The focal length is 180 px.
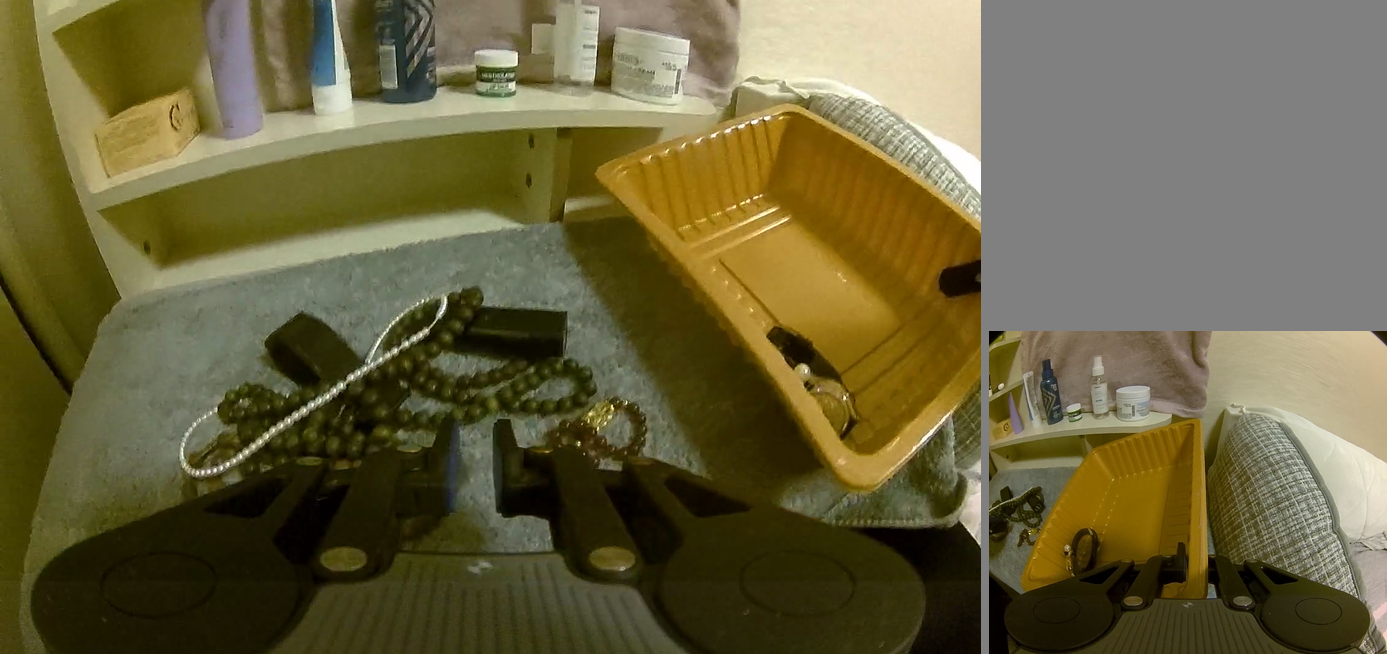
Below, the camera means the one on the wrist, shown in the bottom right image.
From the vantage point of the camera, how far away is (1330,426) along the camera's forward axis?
38.4cm

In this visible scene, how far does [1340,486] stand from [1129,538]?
388mm

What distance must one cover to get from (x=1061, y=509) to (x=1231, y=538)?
21.9 centimetres

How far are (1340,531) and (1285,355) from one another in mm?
378

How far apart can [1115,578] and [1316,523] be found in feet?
0.589

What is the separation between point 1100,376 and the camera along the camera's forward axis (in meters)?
0.247

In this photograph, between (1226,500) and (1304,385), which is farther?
(1304,385)

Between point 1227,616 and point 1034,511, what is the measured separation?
33.5cm

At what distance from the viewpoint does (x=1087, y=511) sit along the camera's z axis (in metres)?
0.248

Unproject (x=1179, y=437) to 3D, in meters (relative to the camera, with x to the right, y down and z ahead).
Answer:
(-0.012, -0.099, 0.277)

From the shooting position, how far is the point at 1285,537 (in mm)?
163

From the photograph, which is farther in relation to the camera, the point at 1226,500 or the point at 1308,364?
the point at 1308,364

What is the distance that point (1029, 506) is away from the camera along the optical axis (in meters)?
0.253

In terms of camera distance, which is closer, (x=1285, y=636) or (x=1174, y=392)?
(x=1285, y=636)

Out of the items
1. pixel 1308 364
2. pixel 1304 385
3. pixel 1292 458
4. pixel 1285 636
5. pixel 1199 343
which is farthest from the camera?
pixel 1304 385

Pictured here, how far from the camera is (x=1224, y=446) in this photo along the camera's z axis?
0.281 meters

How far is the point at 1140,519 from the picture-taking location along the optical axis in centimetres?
23.6

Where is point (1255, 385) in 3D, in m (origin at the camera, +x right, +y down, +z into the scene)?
(0.151, -0.256, 0.335)

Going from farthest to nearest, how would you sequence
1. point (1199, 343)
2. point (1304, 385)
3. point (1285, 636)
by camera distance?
point (1304, 385) → point (1199, 343) → point (1285, 636)

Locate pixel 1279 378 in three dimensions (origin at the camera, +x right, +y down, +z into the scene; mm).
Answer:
(208, -278, 315)

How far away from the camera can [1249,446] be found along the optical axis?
22.4 centimetres

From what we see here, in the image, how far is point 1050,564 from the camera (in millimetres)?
151

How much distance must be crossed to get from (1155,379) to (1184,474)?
197 millimetres
